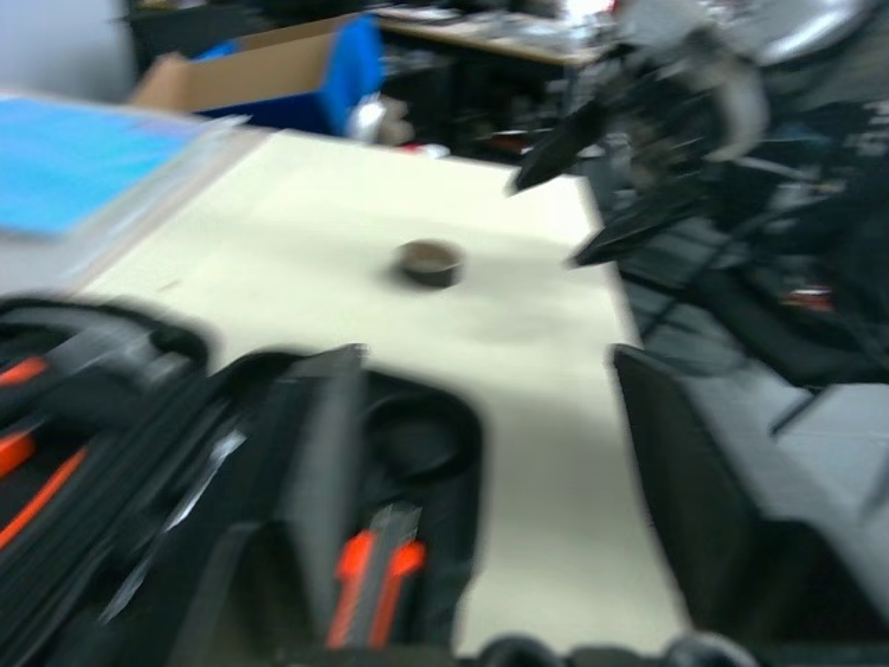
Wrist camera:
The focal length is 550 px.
- Can I get the width of the small tape roll at <431, 263> in m?
= 0.05
- please estimate depth for the small tape roll at <431, 263>
I need it in m.
= 0.43
